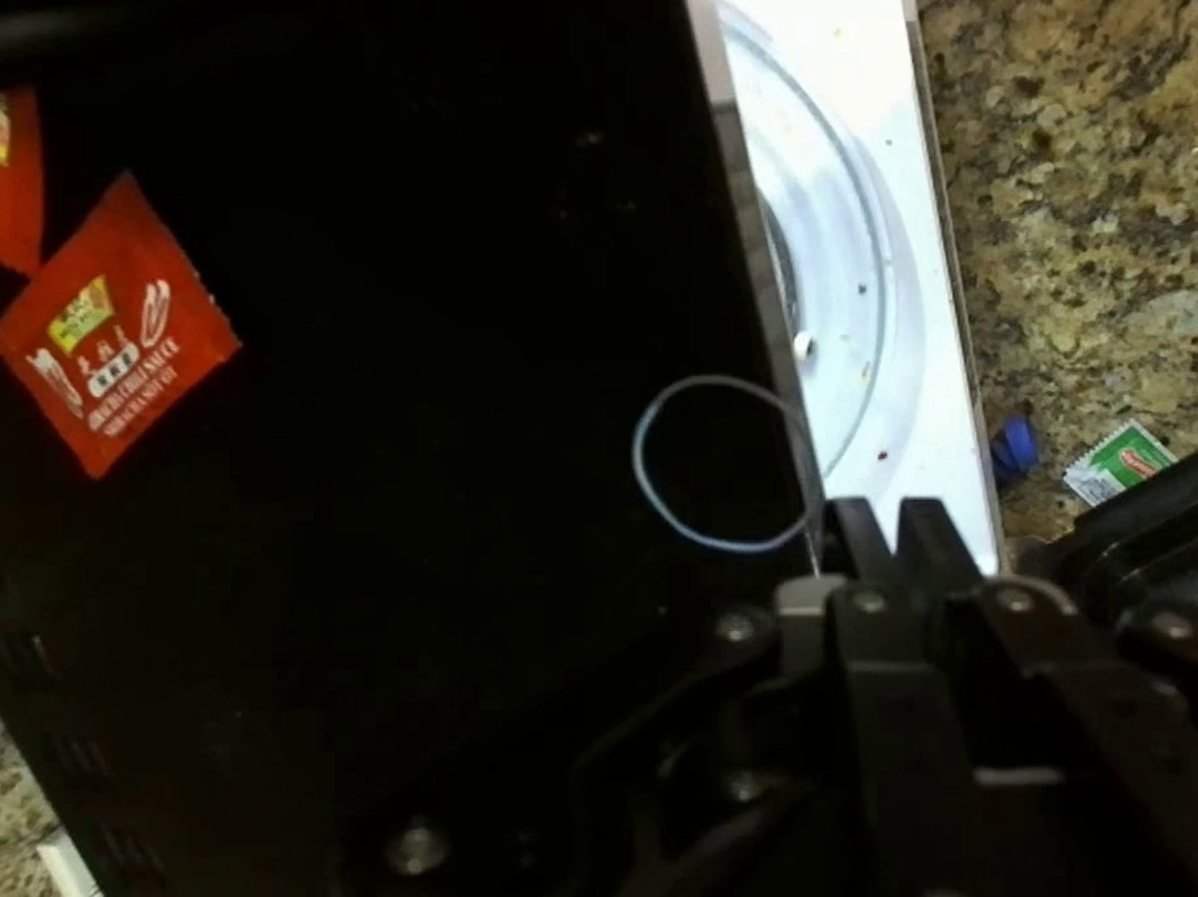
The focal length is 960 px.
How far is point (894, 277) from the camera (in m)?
0.39
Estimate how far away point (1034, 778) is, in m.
0.10
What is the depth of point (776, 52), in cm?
37.3
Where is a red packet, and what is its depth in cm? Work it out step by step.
Pixel: (110, 337)
Edge pixels: (49, 260), (178, 399)
Size in pixels = √((178 - 49)² + (399 - 260)²) = 190 px
Physical size ≈ 4.6 cm
Depth = focal length × physical size / size in pixels = 960 × 4.6 / 190 = 23.2 cm
